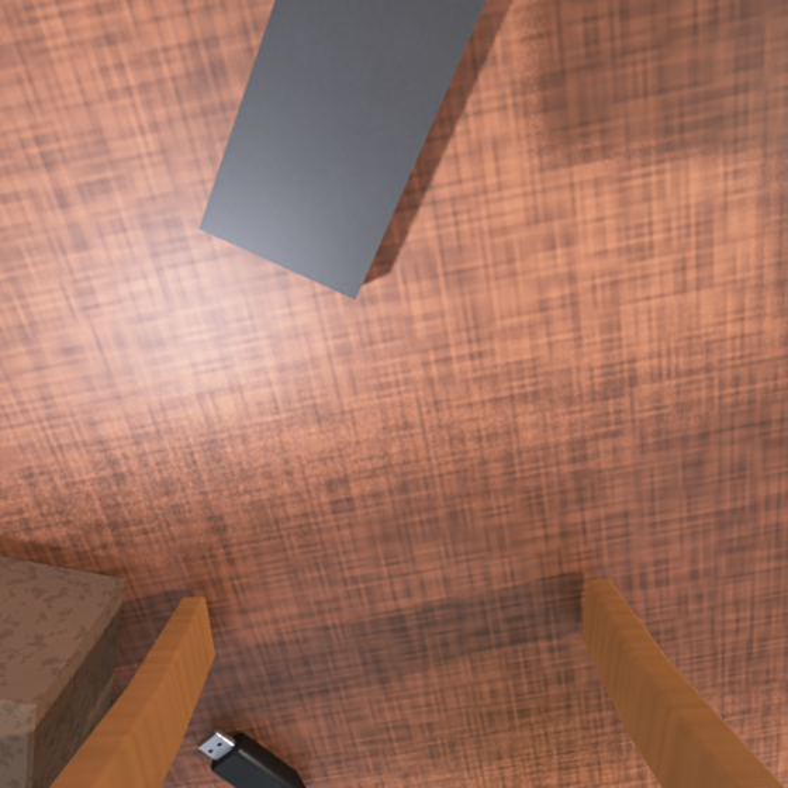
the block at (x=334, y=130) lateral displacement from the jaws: 1.1 cm to the left.
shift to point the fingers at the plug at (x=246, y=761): 4.1 cm to the left, then 4.5 cm down.
